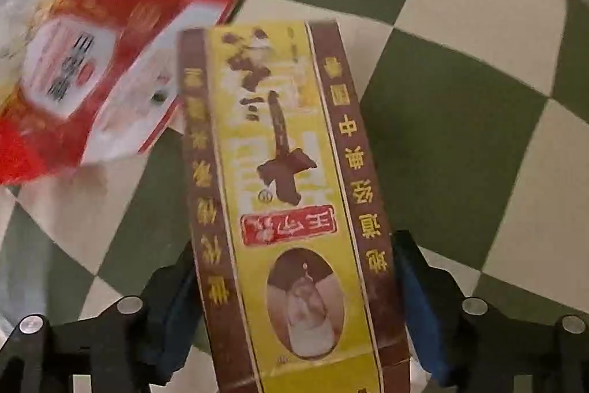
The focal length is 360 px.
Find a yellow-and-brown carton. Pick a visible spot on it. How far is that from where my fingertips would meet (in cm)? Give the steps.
Where the fingertips would meet: at (304, 243), depth ≈ 12.9 cm
Yellow-and-brown carton: at (293, 214), depth ≈ 9.9 cm
Ahead = object depth - fingertip depth = 9.9 - 12.9 = -3.0 cm
Right of the fingertips ≈ -0.3 cm
Down from the fingertips ≈ -1.7 cm
Total distance = √(ahead² + right² + down²) = √((-3.0)² + (-0.3)² + (-1.7)²) = 3.5 cm
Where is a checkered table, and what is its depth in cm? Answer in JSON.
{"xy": [506, 168], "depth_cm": 12.9}
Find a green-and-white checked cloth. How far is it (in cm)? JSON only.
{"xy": [506, 111], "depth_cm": 13.4}
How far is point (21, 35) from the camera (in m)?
0.178
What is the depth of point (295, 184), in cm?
10.2
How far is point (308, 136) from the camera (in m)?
0.107
